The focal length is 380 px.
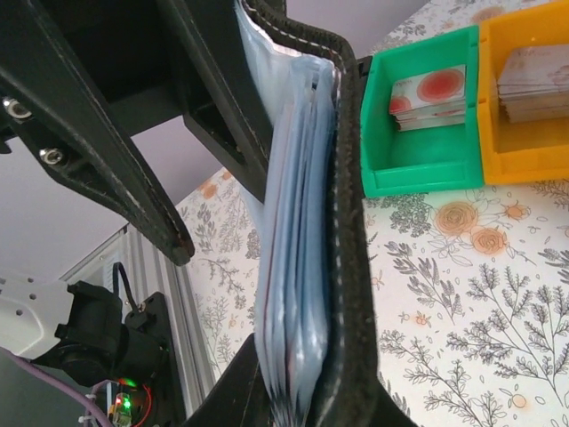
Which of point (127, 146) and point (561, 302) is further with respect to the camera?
point (561, 302)

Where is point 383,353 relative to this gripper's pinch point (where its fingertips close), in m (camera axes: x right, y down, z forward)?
(0.087, 0.095, 0.253)

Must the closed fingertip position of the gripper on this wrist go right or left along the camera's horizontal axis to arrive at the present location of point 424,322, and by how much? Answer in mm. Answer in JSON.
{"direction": "right", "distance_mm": 124}

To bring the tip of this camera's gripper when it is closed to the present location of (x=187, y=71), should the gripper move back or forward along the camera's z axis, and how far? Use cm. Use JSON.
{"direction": "forward", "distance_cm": 3.9}

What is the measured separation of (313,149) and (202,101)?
0.297 ft

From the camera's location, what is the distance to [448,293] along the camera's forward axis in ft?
1.134

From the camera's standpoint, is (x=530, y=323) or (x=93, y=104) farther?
(x=530, y=323)

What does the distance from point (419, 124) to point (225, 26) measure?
40.4cm

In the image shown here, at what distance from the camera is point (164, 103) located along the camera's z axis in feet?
0.506

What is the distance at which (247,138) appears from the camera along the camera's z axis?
0.335 ft

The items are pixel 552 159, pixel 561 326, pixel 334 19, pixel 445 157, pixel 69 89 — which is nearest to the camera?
pixel 69 89

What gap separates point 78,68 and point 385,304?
34.1 centimetres

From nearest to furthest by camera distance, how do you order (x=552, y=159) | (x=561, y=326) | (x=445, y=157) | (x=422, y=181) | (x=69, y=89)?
(x=69, y=89) → (x=561, y=326) → (x=552, y=159) → (x=422, y=181) → (x=445, y=157)

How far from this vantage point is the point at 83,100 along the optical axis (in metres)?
0.090

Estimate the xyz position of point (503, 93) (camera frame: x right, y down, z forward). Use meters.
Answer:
(0.225, -0.122, 0.383)

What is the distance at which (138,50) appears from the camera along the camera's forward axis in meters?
0.136

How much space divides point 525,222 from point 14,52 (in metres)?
0.384

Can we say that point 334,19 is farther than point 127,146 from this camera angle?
Yes

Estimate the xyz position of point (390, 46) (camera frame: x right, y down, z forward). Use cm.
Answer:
(16.8, -26.2, 59.6)

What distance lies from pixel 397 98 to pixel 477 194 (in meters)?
0.157

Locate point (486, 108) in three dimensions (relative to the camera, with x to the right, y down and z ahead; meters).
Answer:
(0.181, -0.093, 0.335)

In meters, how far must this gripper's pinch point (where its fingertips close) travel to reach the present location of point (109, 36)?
0.116

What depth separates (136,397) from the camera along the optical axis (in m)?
0.453

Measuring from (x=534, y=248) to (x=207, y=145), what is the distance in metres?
0.314

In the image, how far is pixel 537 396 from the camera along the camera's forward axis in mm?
272

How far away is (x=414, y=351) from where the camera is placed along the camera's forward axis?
0.334m

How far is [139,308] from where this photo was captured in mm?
544
